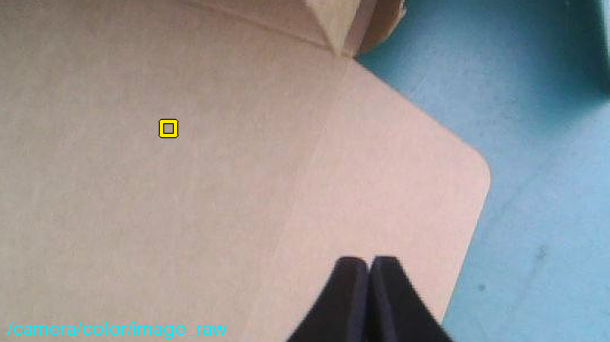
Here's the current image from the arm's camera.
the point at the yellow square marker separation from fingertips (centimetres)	23.3
